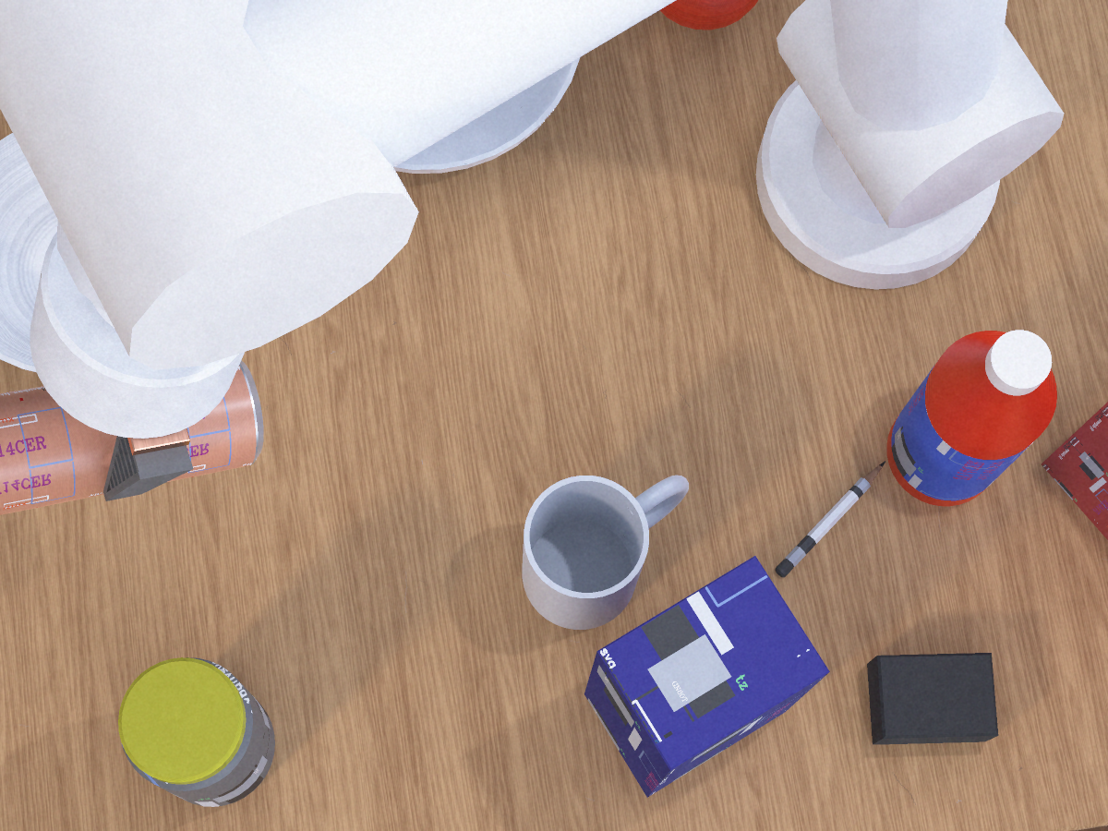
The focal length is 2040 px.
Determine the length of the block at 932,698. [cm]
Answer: Approximately 6.7 centimetres.
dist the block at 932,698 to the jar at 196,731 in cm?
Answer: Approximately 39.5 centimetres.
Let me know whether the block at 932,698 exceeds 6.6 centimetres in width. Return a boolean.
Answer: False
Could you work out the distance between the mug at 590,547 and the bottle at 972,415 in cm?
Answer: Approximately 23.9 centimetres.
